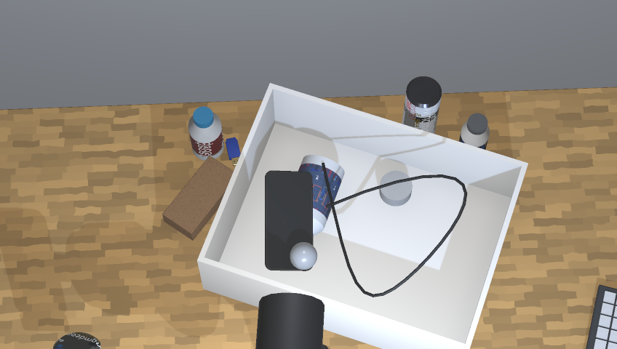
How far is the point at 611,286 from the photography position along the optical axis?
6.766 feet

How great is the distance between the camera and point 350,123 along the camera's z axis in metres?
2.082

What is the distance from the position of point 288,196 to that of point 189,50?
813mm

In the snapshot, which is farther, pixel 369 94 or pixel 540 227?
pixel 369 94

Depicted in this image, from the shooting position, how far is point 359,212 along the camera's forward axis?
2110 millimetres

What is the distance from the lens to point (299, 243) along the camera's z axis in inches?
78.31

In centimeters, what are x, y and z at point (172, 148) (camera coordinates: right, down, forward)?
(-21.1, -4.0, 215.8)

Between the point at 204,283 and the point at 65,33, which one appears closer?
the point at 204,283

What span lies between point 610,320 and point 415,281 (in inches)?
11.37

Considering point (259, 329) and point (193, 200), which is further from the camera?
point (193, 200)

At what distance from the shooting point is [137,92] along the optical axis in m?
2.917

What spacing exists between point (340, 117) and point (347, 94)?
89.2 cm

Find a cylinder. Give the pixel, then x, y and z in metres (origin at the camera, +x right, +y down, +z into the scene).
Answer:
[397,190], at (0.135, 0.025, 2.099)

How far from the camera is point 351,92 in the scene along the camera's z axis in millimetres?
2955

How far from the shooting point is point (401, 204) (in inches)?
83.14

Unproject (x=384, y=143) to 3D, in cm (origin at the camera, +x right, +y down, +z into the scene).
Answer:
(11.5, -4.7, 210.2)

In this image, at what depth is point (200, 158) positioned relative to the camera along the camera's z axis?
7.053 feet

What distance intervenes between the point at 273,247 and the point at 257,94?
3.206 feet
